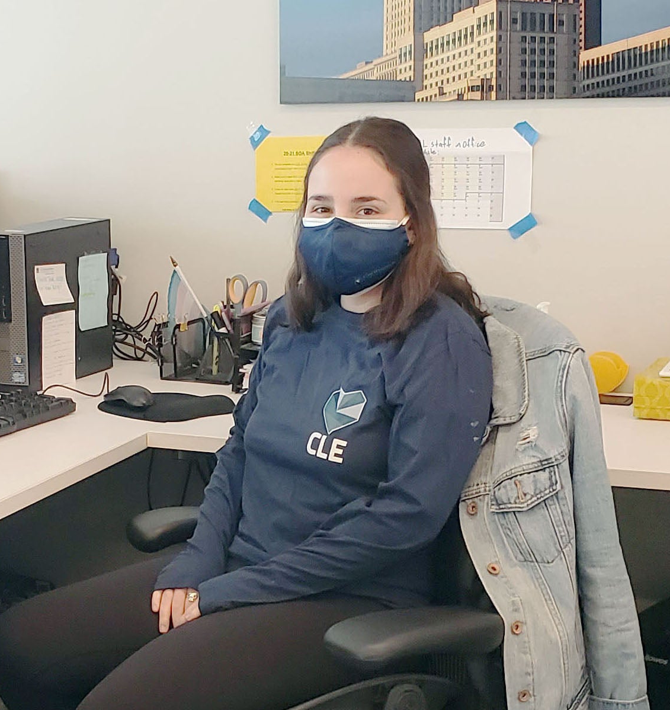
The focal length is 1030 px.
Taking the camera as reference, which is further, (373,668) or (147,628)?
(147,628)

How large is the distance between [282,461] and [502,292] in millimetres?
858

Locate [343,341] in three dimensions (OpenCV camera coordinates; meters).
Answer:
(0.01, -0.02, 1.49)

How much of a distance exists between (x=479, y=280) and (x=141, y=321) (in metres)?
0.79

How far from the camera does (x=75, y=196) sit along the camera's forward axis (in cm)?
241

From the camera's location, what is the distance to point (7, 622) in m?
1.49

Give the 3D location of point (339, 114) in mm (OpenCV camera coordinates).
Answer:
(10, -507, 2186)

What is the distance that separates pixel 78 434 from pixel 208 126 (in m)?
0.84

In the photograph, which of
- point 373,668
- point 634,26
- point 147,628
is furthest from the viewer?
point 634,26

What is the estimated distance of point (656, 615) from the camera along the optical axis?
1.83m

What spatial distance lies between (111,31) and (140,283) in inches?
22.2

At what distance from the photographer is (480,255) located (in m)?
2.14

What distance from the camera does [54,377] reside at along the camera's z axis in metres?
2.09

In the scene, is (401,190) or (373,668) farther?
(401,190)

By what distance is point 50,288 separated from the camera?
6.76 ft

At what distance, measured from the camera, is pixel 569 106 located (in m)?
2.04

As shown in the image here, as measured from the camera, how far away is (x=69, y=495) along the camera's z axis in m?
2.54

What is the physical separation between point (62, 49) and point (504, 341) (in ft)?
4.78

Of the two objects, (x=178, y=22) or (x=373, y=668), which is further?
(x=178, y=22)

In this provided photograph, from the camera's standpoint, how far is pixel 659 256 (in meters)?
2.04

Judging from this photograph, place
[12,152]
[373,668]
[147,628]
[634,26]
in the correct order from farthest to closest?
1. [12,152]
2. [634,26]
3. [147,628]
4. [373,668]

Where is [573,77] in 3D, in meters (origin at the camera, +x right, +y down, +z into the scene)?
(0.46, -0.54, 2.02)

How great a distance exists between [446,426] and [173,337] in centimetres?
96
